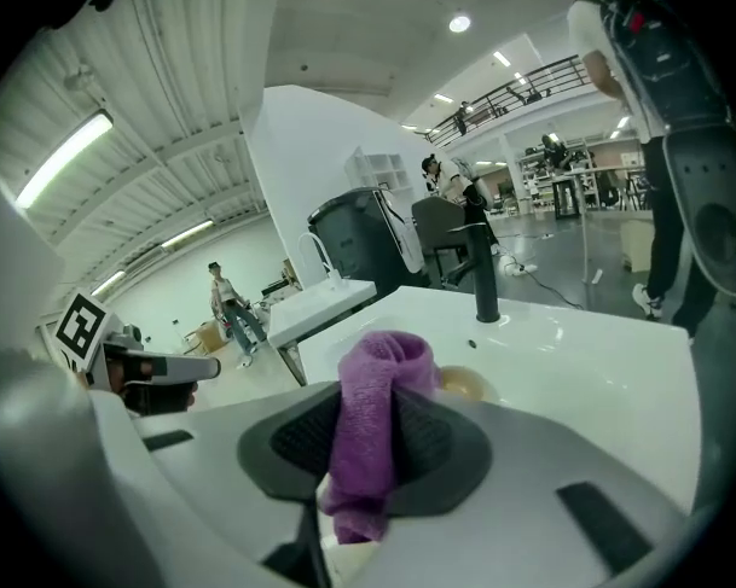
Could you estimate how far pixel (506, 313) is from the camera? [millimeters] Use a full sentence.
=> The z-distance from the camera to pixel (506, 313) is 273 millimeters.
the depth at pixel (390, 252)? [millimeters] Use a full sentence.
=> The distance between the lens and pixel (390, 252) is 1305 millimeters.
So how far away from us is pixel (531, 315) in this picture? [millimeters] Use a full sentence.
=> The range from the camera to pixel (531, 315) is 238 millimeters.
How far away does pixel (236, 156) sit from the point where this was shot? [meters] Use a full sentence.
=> The z-distance from the camera to pixel (236, 156) is 1.82 meters.
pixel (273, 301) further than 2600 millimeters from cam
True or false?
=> false
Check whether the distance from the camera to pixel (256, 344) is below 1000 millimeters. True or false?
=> false
